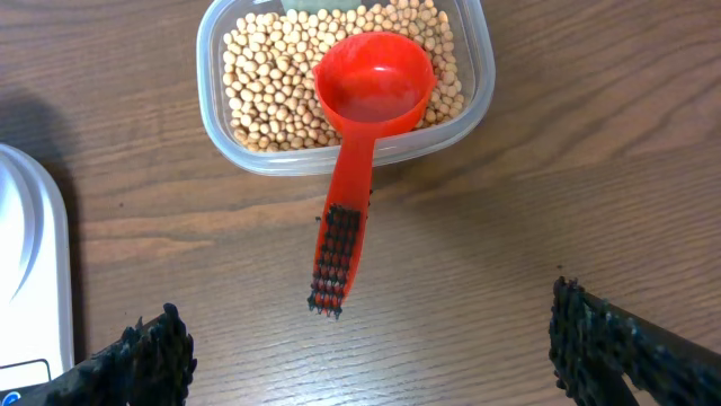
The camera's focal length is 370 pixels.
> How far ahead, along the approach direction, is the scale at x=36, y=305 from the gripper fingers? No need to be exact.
5 in
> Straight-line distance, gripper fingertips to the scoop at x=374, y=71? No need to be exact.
7 in
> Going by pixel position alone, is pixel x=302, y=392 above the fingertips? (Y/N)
N
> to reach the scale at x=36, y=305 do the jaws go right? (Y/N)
N
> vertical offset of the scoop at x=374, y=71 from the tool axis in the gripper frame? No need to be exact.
2 in up
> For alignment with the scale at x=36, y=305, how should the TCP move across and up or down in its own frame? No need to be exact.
8 in to the left / 4 in down
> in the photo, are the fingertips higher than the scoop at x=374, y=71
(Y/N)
N
